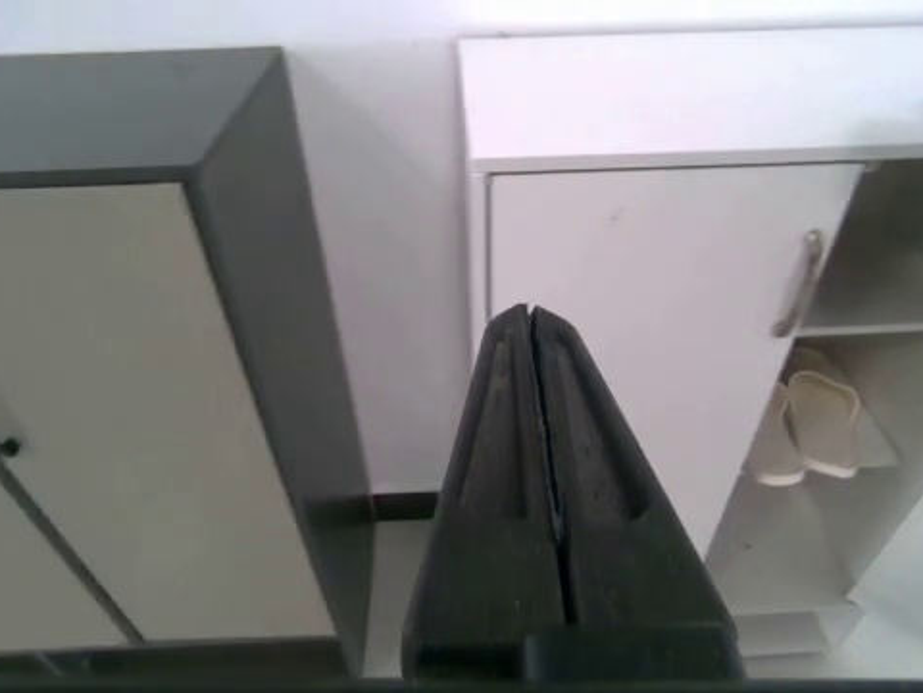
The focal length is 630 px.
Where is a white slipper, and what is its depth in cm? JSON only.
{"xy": [823, 401], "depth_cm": 75.2}
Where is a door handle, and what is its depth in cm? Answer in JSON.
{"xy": [791, 320], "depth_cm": 49.5}
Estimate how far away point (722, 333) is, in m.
0.50
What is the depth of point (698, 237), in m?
0.45
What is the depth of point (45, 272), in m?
0.43
